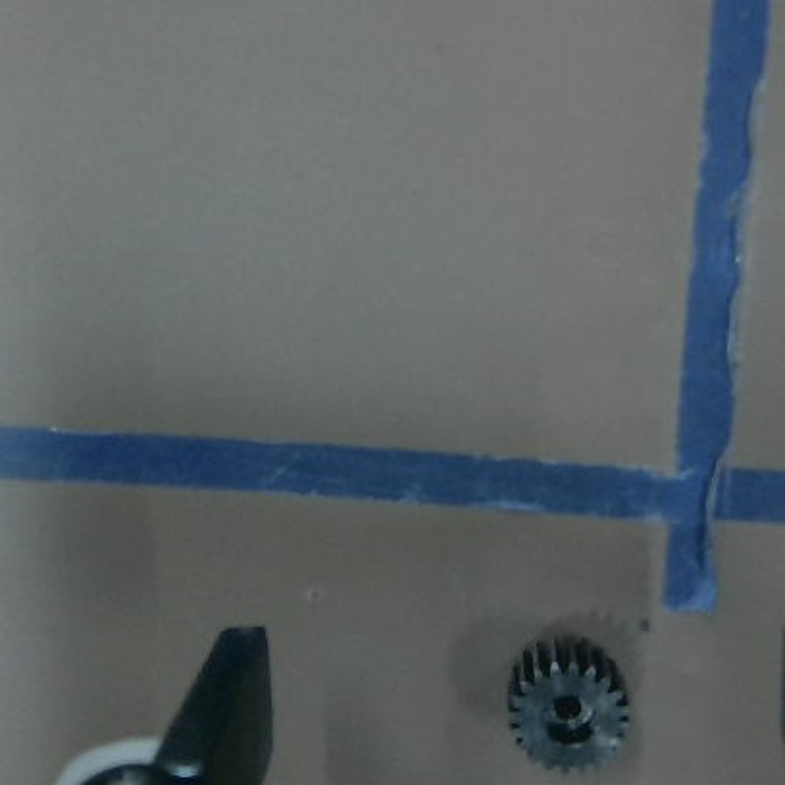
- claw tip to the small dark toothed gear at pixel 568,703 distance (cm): 1.6
